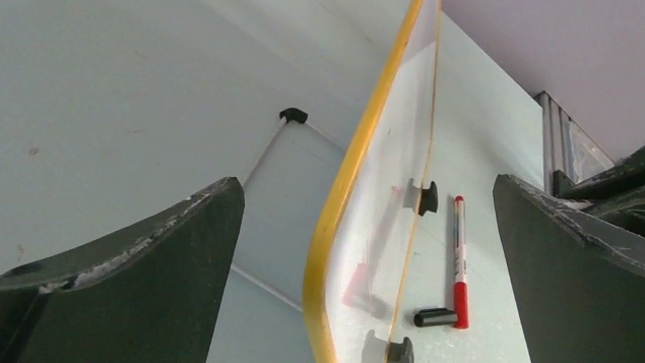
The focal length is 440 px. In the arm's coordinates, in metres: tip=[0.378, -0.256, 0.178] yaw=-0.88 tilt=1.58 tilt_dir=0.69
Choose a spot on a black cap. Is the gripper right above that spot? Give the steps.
Black cap: pixel (439, 316)
Spot straight below the gripper: (363, 188)
Offset right in the image ≈ 0.196 m
Offset up in the image ≈ 0.036 m (measured parallel to the ground, though from here the point appears below the landing spot)
Image right, in the arm's axes = (cos(yaw), sin(yaw)) = (cos(-0.88), sin(-0.88)) = (0.637, -0.771)
Image up, in the arm's axes = (-sin(yaw), cos(yaw)) = (0.771, 0.637)
Move = offset right × image right + offset up × image up = 0.196 × (0.637, -0.771) + 0.036 × (0.771, 0.637) = (0.153, -0.128) m
Goal = tip + move = (0.378, -0.256) + (0.153, -0.128) = (0.531, -0.384) m
Distance to move = √(0.153² + (-0.128)²) = 0.199 m
Lined up (within 0.02 m)? 0.199 ≥ 0.02, so no
